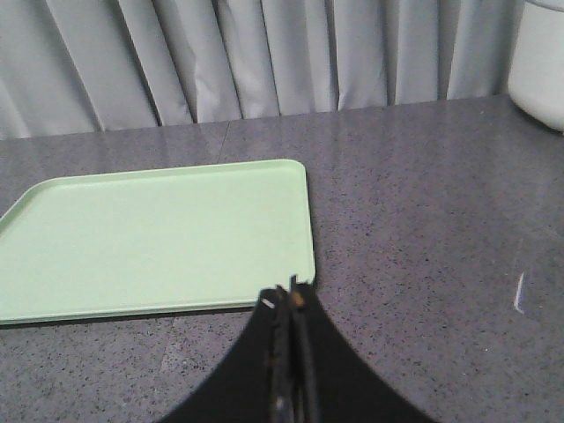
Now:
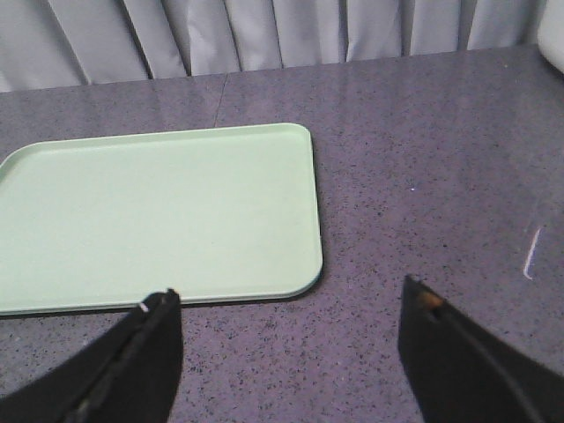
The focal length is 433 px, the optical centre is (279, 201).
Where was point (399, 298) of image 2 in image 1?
[385, 304]
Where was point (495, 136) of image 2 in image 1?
[472, 169]
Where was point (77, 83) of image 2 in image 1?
[92, 129]
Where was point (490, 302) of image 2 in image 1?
[468, 306]
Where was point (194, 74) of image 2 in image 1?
[199, 121]
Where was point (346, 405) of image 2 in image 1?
hidden
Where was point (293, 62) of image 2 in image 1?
[289, 110]
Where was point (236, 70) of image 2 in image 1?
[238, 117]
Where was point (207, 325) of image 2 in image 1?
[209, 330]
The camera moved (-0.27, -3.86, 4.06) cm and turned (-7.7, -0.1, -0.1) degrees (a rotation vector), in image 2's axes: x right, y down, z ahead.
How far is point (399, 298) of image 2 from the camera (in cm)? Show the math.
Match in image 1: (385, 304)
Lens distortion: small
With the camera's turn undone = (385, 304) rotated by (7.7, 0.1, 0.1) degrees = (383, 244)
Shift in y = 244 - 298 = -54 px
Pixels from centre = 244 - 201 = 43 px
Depth = (focal length * move down - pixels from centre * move ahead) / shift = (433 * (-3.86) - 43 * 4.06) / (-54) = (-1671.38 - 174.58) / (-54) = -1845.96 / (-54) = 34.2 cm
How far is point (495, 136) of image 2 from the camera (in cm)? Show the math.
Match in image 1: (472, 169)
Lens distortion: small
With the camera's turn undone = (472, 169) rotated by (7.7, 0.1, 0.1) degrees = (477, 110)
Shift in y = 110 - 136 = -26 px
Pixels from centre = 110 - 201 = -91 px
Depth = (focal length * move down - pixels from centre * move ahead) / shift = (433 * (-3.86) - (-91) * 4.06) / (-26) = (-1671.38 - (-369.46)) / (-26) = -1301.92 / (-26) = 50.1 cm
